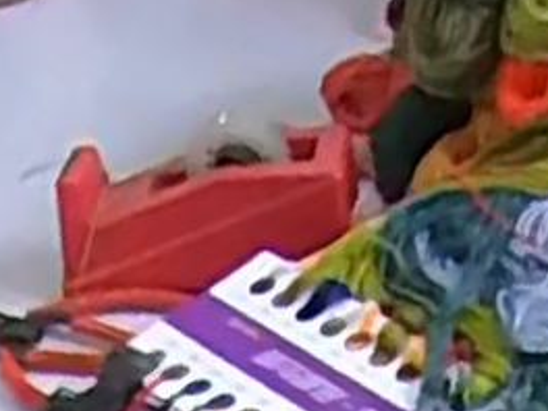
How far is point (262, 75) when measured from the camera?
1.149 metres

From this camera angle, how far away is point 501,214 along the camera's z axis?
629mm

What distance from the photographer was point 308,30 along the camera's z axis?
3.691 feet

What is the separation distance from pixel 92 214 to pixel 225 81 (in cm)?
42.9

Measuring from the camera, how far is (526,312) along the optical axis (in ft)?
1.863

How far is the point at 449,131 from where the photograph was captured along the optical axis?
802mm

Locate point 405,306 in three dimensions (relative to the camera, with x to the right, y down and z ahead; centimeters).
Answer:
(5.1, 3.9, 59.8)

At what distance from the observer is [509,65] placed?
2.476ft

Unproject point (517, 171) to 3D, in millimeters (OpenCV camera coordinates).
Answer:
(105, -15, 672)

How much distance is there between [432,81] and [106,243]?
0.598 ft

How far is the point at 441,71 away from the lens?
77.4cm

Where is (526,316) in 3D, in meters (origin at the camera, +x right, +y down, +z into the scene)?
(0.092, 0.041, 0.567)

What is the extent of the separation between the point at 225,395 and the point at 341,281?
0.258 ft

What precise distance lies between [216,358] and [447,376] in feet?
0.291

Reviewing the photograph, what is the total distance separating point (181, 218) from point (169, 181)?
0.082 feet

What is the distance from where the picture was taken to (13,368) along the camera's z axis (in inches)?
29.04

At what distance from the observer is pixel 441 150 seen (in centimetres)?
79.1
